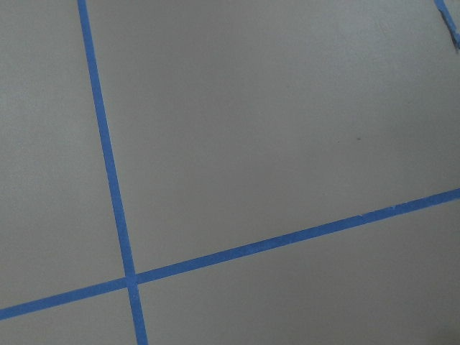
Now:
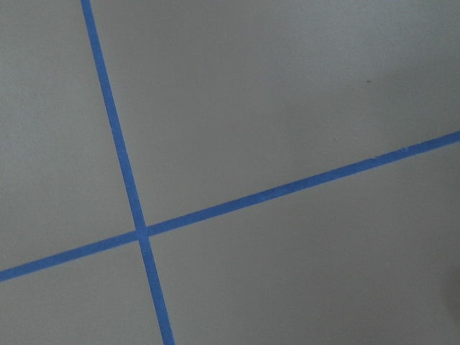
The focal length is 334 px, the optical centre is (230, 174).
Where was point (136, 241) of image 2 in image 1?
[125, 288]
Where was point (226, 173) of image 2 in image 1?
[217, 224]
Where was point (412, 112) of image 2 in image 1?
[400, 171]
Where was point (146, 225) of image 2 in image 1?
[136, 272]
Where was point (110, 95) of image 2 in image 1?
[108, 141]
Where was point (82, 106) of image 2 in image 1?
[80, 150]
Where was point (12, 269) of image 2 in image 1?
[2, 311]
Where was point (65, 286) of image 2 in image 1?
[53, 330]
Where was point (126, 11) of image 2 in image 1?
[127, 60]
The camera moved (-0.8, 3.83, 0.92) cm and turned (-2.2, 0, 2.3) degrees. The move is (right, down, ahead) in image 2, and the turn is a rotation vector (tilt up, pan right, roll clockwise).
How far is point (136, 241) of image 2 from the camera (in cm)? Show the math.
Same point in image 1: (125, 288)
Lens distortion: small
Corrected for the turn = (125, 288) rotated by (2.2, 0, -2.3) degrees = (131, 278)
Parallax in y = 278 - 241 = 37 px
Pixels from centre = 278 - 174 = 104 px
Depth = (focal length × move down - pixels from centre × move ahead) / parallax = (334 × 3.83 - 104 × 0.92) / 37 = (1279.22 - 95.68) / 37 = 1183.54 / 37 = 32.0 cm
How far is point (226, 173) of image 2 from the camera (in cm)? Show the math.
Same point in image 1: (217, 224)
Lens distortion: small
Corrected for the turn = (217, 224) rotated by (2.2, 0, -2.3) degrees = (219, 211)
Parallax in y = 211 - 173 = 38 px
Pixels from centre = 211 - 174 = 37 px
Depth = (focal length × move down - pixels from centre × move ahead) / parallax = (334 × 3.83 - 37 × 0.92) / 38 = (1279.22 - 34.04) / 38 = 1245.18 / 38 = 32.8 cm
